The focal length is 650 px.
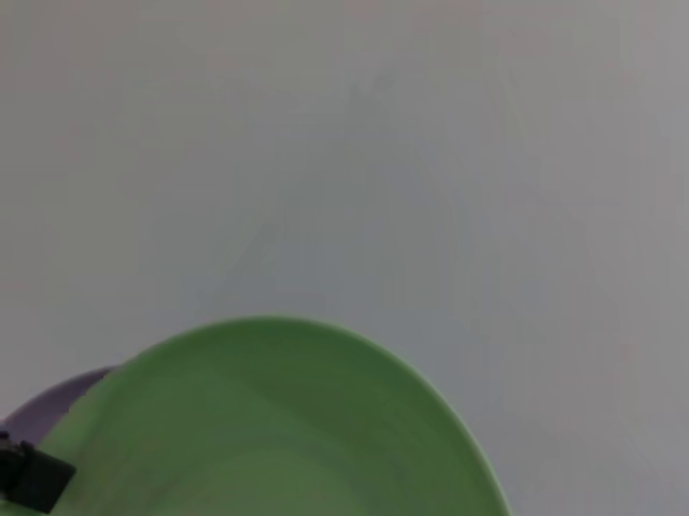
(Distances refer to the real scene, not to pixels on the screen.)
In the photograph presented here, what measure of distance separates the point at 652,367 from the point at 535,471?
128 millimetres

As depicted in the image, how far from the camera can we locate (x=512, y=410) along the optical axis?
0.531 metres

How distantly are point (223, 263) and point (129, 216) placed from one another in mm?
97

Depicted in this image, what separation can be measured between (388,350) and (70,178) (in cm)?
33.0

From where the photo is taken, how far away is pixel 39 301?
0.573 metres

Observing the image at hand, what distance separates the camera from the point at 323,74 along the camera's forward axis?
2.063 ft

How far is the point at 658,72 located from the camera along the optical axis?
0.608 metres

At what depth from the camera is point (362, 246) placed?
22.96 inches

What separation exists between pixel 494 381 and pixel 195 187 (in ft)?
1.037

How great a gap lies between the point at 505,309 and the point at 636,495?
171 mm

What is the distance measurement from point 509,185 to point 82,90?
0.410 meters

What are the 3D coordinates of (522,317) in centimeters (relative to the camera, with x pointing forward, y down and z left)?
(55.4, 4.9, -14.5)

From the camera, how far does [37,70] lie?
62.6 cm

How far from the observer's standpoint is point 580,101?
60.7 centimetres

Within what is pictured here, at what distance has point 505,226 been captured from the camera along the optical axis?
58.0cm

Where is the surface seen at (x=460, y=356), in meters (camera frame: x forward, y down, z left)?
(0.548, 0.082, -0.091)

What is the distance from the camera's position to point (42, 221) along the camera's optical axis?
1.938ft

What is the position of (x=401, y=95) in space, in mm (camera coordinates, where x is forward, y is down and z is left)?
(621, -157, -47)
